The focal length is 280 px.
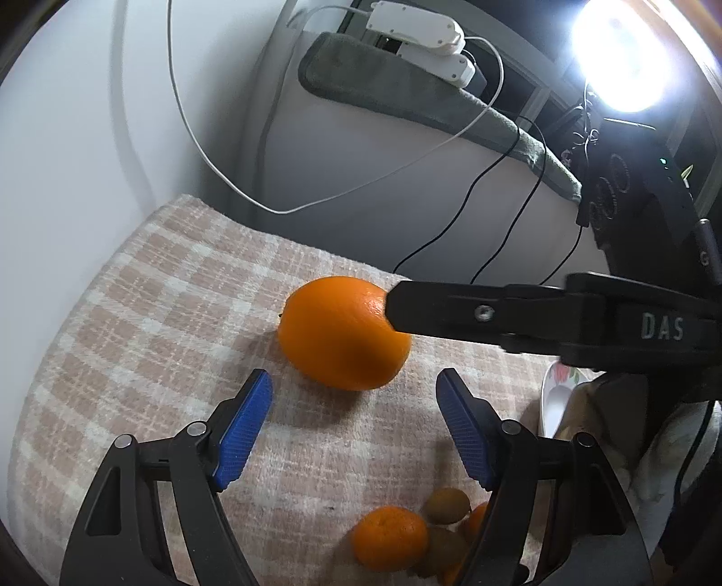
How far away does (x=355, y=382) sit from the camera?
0.466ft

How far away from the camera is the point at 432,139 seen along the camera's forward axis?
29.3 cm

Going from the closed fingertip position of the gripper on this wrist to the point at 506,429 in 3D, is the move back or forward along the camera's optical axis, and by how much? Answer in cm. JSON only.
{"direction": "back", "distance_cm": 6.1}

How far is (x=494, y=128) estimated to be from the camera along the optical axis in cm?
26.7

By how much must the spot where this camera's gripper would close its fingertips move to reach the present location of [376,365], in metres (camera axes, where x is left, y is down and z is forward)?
(-0.011, -0.001, 0.007)

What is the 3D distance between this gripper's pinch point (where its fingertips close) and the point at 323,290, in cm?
4.4

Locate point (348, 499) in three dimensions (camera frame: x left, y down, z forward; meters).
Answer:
(0.004, 0.110, 0.124)

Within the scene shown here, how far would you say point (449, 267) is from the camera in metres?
0.42

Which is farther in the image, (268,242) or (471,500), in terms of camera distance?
(268,242)

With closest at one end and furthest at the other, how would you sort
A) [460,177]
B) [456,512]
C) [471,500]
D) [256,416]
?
1. [256,416]
2. [456,512]
3. [471,500]
4. [460,177]

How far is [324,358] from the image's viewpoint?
0.444ft

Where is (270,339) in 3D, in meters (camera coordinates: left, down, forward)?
(0.056, 0.026, 0.172)

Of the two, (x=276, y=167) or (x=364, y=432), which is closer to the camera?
(x=364, y=432)

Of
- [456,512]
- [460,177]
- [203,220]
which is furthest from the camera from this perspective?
[460,177]

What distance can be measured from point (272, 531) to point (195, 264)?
0.18m

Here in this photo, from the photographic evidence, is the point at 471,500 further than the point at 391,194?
No

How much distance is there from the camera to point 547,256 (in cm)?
38.3

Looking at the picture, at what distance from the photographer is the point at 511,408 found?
8.45 inches

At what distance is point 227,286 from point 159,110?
0.15 m

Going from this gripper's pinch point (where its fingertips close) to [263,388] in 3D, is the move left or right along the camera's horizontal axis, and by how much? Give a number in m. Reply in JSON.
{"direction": "left", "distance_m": 0.038}

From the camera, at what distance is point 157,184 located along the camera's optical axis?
0.589ft

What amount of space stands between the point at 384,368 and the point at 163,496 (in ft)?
0.45

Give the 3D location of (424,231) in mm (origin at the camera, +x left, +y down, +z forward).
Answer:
(-99, -99, 385)

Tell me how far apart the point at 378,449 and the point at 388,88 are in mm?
355

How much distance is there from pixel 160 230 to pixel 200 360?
0.400 ft

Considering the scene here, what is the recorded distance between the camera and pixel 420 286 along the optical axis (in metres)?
0.09

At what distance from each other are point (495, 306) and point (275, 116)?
1.166 ft
